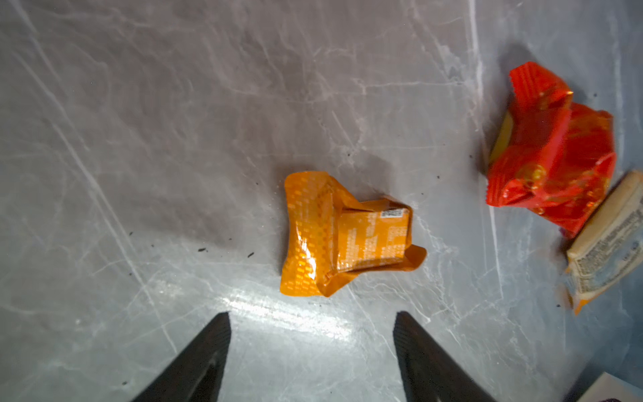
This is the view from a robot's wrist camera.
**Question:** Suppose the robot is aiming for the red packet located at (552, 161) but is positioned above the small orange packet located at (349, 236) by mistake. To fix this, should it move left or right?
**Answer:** right

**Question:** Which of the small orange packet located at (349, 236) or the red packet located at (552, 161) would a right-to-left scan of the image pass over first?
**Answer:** the red packet

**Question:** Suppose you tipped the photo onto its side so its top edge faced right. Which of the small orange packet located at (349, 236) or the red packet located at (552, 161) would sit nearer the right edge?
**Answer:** the red packet

